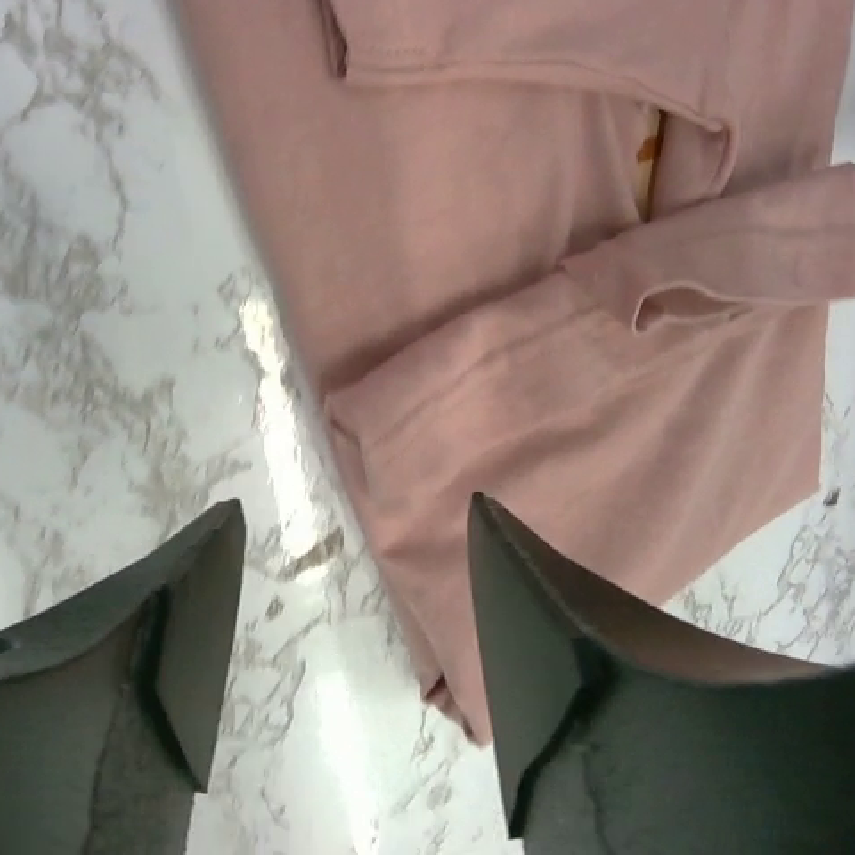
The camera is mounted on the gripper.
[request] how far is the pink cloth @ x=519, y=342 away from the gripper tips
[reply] 9.1 centimetres away.
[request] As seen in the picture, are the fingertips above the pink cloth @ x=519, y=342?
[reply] No.
